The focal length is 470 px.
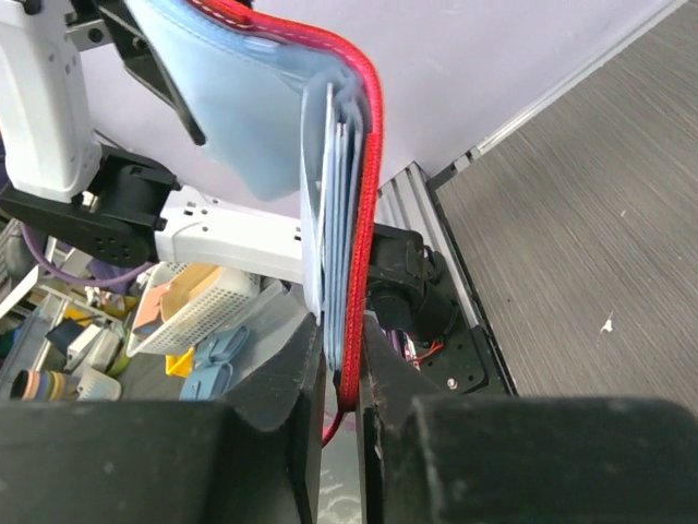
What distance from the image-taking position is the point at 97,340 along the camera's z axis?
354.4 centimetres

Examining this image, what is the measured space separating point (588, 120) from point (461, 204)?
0.586 feet

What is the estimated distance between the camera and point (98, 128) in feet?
2.254

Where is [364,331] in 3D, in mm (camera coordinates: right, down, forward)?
(4, 18, 123)

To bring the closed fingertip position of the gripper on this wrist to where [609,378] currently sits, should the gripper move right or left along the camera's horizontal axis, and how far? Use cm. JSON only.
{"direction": "right", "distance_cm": 22.3}

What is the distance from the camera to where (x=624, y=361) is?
393 mm

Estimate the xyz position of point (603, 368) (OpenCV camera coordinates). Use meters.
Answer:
(0.219, 0.092, 0.403)

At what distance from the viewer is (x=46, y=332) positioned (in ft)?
11.858

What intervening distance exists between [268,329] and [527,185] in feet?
1.559

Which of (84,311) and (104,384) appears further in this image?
(84,311)

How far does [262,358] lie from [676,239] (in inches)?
23.39

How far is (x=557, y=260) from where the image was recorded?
1.605ft

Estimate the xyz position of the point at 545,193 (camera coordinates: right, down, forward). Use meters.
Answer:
(0.228, -0.079, 0.546)

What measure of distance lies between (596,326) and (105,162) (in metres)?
0.472

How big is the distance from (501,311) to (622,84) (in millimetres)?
308

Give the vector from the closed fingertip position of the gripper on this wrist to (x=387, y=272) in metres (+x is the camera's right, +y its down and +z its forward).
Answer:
(0.040, -0.010, 0.299)

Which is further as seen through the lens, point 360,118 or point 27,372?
point 27,372

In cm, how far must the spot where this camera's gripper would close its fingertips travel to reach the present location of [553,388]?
34.7

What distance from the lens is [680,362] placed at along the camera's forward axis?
36.5 cm

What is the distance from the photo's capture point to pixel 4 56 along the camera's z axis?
0.982 ft

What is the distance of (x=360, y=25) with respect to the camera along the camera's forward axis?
614mm

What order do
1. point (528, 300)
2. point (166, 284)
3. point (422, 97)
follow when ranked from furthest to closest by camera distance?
1. point (166, 284)
2. point (422, 97)
3. point (528, 300)

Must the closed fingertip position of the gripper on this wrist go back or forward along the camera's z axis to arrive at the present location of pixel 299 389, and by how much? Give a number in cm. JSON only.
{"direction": "back", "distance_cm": 6.3}

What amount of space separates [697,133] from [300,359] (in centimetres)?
51.6

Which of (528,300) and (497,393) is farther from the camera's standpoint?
(528,300)

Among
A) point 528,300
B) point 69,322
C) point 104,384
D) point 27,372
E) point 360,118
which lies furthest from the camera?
point 69,322

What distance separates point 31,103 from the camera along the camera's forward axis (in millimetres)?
328
